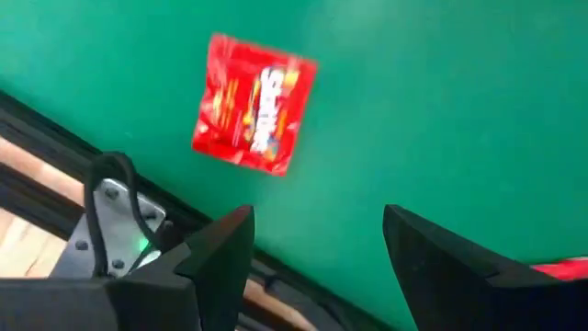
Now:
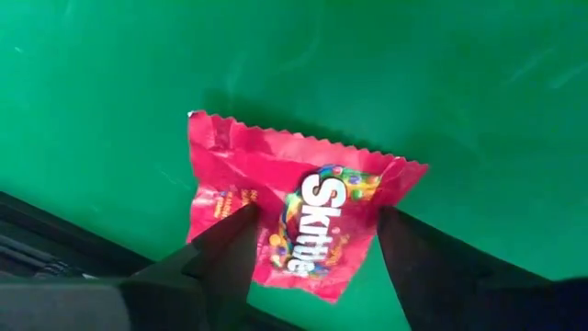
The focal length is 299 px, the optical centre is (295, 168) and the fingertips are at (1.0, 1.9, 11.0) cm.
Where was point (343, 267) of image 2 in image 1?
[286, 139]
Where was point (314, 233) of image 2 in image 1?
[268, 107]
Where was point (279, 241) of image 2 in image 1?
[249, 120]
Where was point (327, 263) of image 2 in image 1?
[277, 135]
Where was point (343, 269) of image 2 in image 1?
[286, 142]
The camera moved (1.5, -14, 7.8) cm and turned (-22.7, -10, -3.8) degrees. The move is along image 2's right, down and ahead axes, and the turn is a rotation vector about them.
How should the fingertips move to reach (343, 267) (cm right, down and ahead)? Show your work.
Match in image 1: (286, 139)
Lens distortion: small
With the camera's turn undone = (286, 139) rotated by (22.7, 10, 3.8) degrees = (348, 7)
Shift in y = 7 - 267 = -260 px
Pixels from centre = 7 - 168 = -161 px
Depth = (focal length · move down - pixels from centre · move ahead) / shift = (299 · (-14) - (-161) · 7.8) / (-260) = (-4186 - (-1255.8)) / (-260) = -2930.2 / (-260) = 11.3 cm
Right of the camera = (x - centre x) · depth / focal length = (343 - 295) · 11.3 / 299 = 1.8 cm
Down from the camera = (y - centre y) · depth / focal length = (267 - 168) · 11.3 / 299 = 3.7 cm
From the fingertips = (right, down, depth) - fingertips = (1.8, 3.7, 11.3) - (1.0, 1.9, 11.0) = (0.8, 1.8, 0.3) cm
Between the fingers? no
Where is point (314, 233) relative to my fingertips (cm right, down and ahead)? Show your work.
Match in image 1: (268, 107)
Lens distortion: small
With the camera's turn undone = (268, 107) rotated by (22.7, 10, 3.8) degrees = (330, -36)
Shift in y = -36 - 233 = -269 px
Pixels from centre = -36 - 168 = -204 px
Depth = (focal length · move down - pixels from centre · move ahead) / shift = (299 · (-14) - (-204) · 7.8) / (-269) = (-4186 - (-1591.2)) / (-269) = -2594.8 / (-269) = 9.6 cm
Right of the camera = (x - centre x) · depth / focal length = (314 - 295) · 9.6 / 299 = 0.6 cm
Down from the camera = (y - centre y) · depth / focal length = (233 - 168) · 9.6 / 299 = 2.1 cm
From the fingertips = (right, down, depth) - fingertips = (0.6, 2.1, 9.6) - (1.0, 1.9, 11.0) = (-0.4, 0.2, -1.4) cm
Between the fingers? yes
